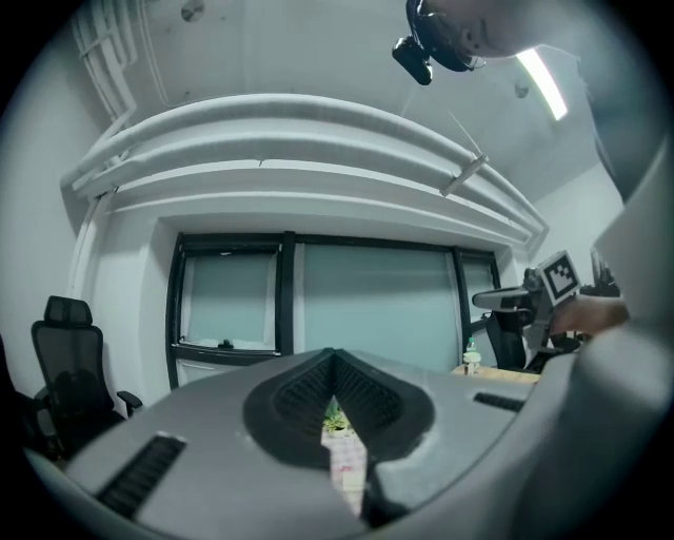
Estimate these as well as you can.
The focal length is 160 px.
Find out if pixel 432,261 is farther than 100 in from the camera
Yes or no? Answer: no
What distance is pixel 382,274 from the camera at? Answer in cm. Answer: 127.8 cm
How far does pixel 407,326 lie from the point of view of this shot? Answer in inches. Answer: 47.8 in
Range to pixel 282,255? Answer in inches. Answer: 42.1 in
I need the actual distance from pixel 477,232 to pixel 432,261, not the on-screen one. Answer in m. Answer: 0.585 m
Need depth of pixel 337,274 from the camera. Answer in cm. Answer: 120.5 cm
